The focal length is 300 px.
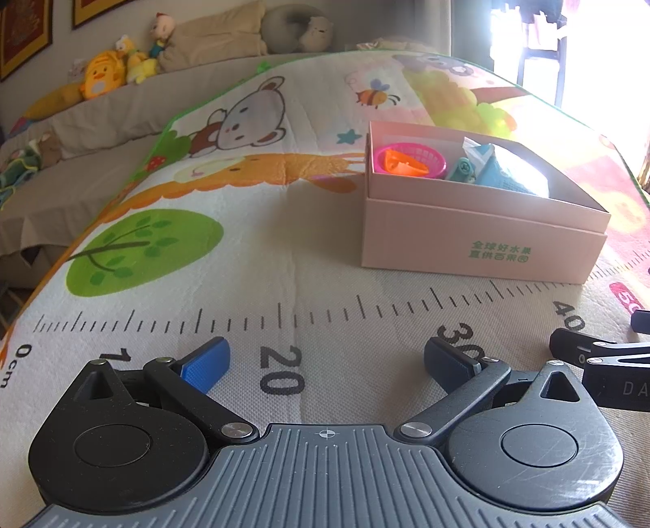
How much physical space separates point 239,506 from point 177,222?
0.912ft

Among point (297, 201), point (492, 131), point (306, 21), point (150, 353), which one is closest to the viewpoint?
point (150, 353)

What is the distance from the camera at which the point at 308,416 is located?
0.125 m

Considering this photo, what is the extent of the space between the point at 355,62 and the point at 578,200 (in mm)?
539

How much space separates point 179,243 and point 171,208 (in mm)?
78

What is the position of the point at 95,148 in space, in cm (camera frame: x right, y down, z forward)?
(-112.2, -58.1, 108.1)

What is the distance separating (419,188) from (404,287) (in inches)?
2.57

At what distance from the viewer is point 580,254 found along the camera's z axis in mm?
173

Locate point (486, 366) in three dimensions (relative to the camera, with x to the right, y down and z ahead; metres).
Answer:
(0.055, 0.034, 0.089)

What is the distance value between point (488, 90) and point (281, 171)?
1.421 ft

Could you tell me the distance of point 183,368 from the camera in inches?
3.82

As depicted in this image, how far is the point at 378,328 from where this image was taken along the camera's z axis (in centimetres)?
16.7

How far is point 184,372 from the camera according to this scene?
0.316 ft

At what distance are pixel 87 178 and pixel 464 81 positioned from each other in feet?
3.459

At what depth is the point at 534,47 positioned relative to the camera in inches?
73.04

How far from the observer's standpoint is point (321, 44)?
1.021 m

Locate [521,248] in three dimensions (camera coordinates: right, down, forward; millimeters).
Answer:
(137, -13, 179)

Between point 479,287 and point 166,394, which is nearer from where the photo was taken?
point 166,394

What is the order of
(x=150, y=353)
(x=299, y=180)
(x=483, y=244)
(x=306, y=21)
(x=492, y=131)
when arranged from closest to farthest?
(x=150, y=353) → (x=483, y=244) → (x=299, y=180) → (x=492, y=131) → (x=306, y=21)

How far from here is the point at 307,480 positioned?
4.6cm

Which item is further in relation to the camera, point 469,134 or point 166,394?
point 469,134

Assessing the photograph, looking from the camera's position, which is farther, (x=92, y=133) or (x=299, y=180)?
(x=92, y=133)

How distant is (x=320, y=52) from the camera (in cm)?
104.1
